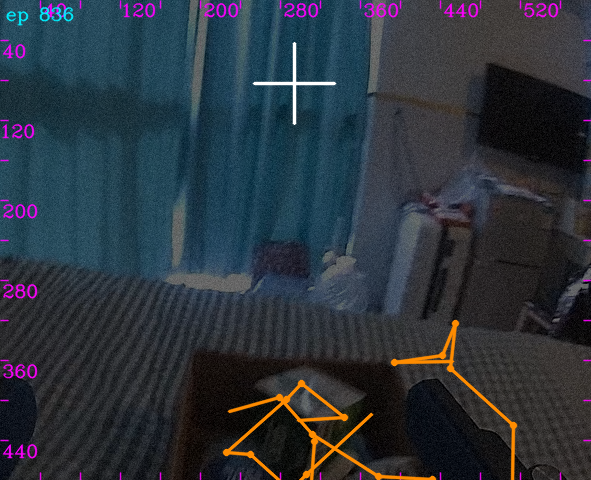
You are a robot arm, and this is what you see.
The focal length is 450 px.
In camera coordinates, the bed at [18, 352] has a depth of 19 inches.
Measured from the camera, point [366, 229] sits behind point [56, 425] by 77 inches.
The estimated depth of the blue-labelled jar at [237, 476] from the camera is 12 inches.
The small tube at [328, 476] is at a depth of 14 inches.
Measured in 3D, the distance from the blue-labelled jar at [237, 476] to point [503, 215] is 76 inches.
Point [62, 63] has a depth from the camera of 38 inches.
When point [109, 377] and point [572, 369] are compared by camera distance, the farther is point [572, 369].
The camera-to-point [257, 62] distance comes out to 88 inches.
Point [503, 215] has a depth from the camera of 76 inches.
